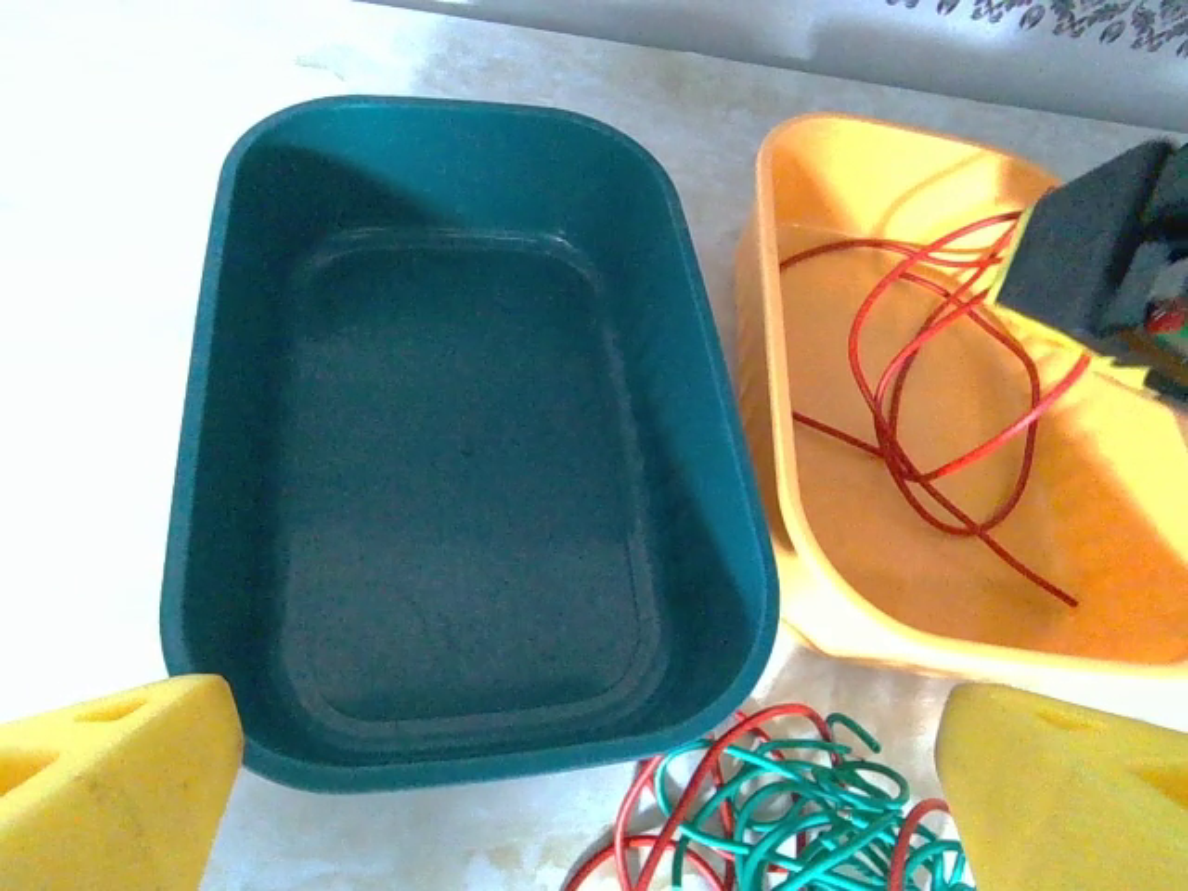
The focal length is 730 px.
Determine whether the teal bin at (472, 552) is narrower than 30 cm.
yes
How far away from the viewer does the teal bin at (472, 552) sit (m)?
0.264 m
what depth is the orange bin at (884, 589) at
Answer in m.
0.286 m
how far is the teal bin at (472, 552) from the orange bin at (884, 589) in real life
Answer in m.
0.161 m
